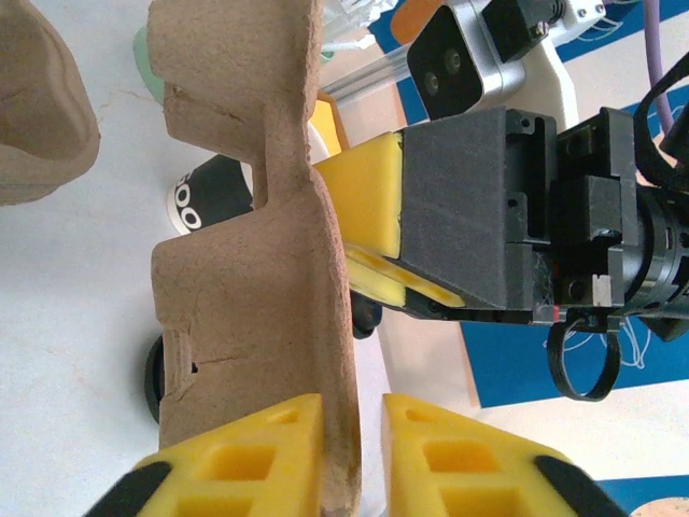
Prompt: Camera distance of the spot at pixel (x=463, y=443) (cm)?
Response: Close to 7.1cm.

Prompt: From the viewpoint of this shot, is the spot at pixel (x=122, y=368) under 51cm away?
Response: Yes

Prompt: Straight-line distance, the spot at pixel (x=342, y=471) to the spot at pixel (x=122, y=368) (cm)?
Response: 25.0cm

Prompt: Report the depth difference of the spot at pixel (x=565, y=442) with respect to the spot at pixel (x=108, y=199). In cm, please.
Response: 32.8cm farther.

